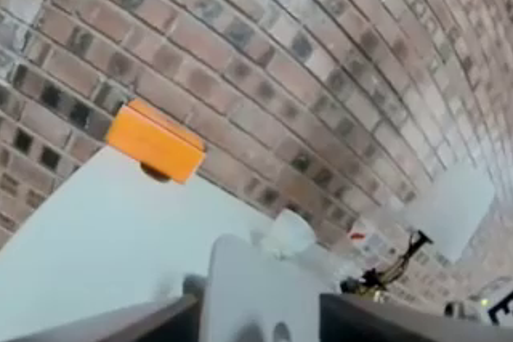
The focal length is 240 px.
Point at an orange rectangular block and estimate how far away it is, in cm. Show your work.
Position in the image: (156, 140)
Edges: (114, 116), (197, 168)
Size in the image = √((197 − 114)² + (168 − 116)²) = 98 px
Real size ≈ 14.8 cm
Depth = focal length × real size / size in the image = 240 × 14.8 / 98 = 36.2 cm
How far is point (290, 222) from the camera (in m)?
0.369
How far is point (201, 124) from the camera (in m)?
0.437
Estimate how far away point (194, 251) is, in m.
0.287
